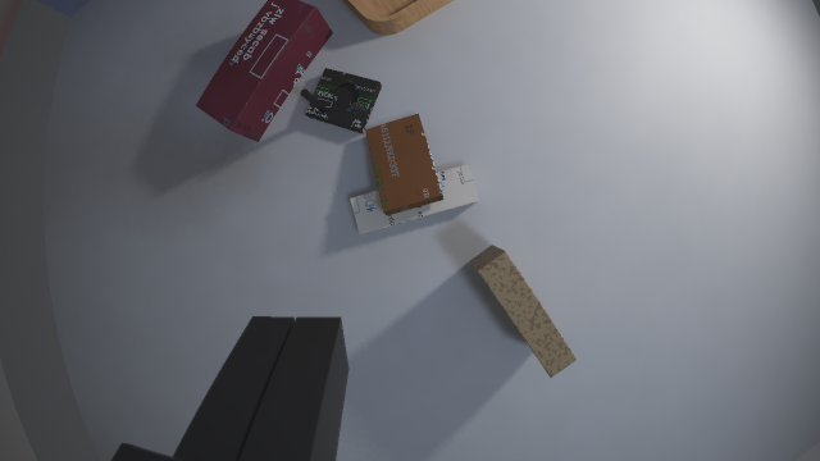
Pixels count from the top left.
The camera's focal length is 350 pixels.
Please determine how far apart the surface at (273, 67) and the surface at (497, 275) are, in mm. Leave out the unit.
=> 286
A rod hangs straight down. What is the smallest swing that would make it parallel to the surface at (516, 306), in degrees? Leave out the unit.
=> 90
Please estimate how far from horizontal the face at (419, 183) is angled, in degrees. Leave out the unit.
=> 15
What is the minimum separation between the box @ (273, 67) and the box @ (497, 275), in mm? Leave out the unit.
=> 265
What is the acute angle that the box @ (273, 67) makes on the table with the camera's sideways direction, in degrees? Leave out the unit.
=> 56
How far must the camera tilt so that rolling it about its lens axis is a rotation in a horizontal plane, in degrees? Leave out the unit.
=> 6
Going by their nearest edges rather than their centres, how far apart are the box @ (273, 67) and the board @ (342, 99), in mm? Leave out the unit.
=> 27
